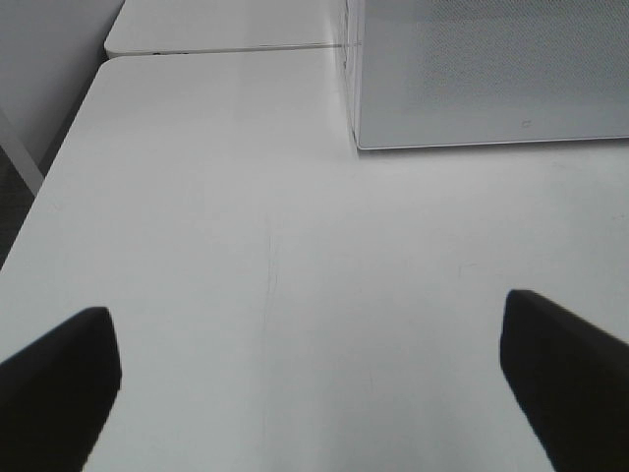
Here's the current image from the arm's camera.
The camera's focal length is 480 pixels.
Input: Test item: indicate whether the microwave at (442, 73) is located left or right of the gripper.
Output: right
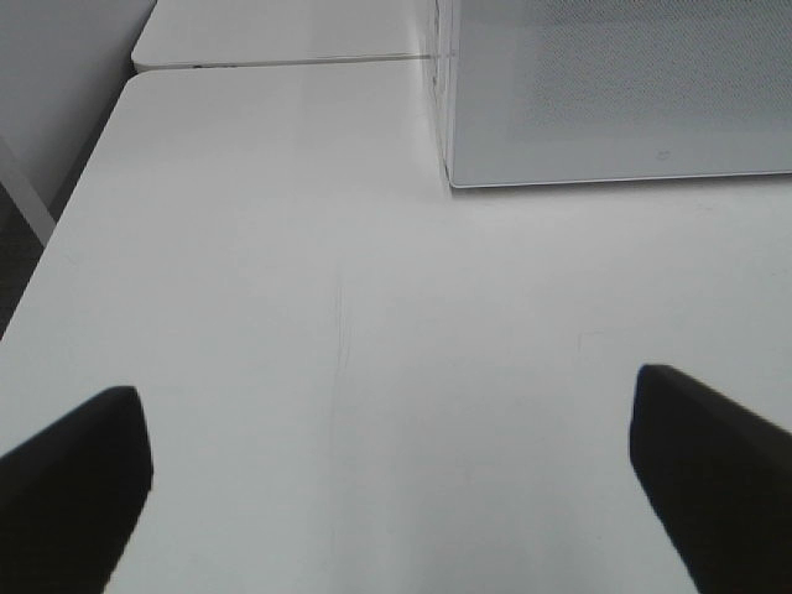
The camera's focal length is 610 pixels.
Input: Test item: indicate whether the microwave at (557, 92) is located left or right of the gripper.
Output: right
